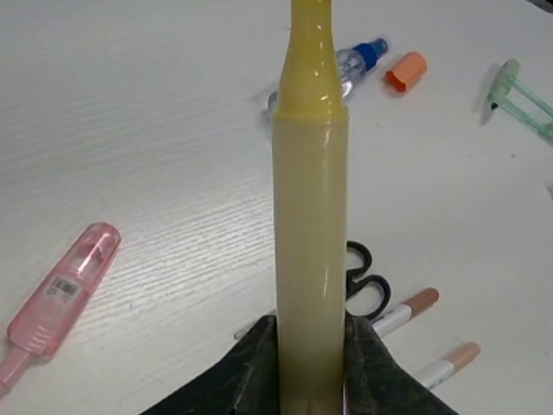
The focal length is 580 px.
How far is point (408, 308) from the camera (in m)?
0.412
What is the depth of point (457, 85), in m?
0.534
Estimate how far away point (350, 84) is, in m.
0.472
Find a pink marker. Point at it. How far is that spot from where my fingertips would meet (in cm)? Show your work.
Where the fingertips would meet: at (314, 327), depth ≈ 14.9 cm
Pink marker: at (40, 326), depth ≈ 30.5 cm
Ahead = object depth − fingertip depth = 30.5 − 14.9 = 15.6 cm
Right of the fingertips ≈ -15.1 cm
Down from the fingertips ≈ 1.7 cm
Total distance = √(ahead² + right² + down²) = √(15.6² + (-15.1)² + 1.7²) = 21.8 cm
